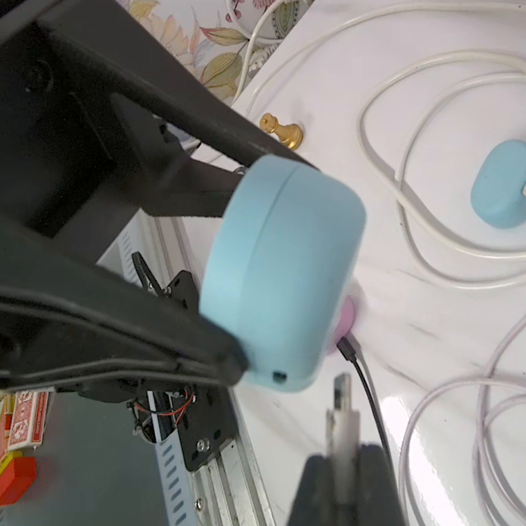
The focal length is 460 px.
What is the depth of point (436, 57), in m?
0.420
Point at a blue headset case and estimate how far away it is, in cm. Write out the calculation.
Position in the image: (288, 257)
Endpoints: (246, 377), (311, 168)
Size in pixels = sqrt((311 - 246)**2 + (377 - 168)**2) = 219 px
Physical size ~ 4.1 cm
Depth = focal length * physical size / size in pixels = 460 * 4.1 / 219 = 8.6 cm
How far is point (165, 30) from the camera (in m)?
0.603
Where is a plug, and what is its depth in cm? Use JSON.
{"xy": [341, 403], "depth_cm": 9.5}
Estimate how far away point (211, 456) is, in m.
0.448
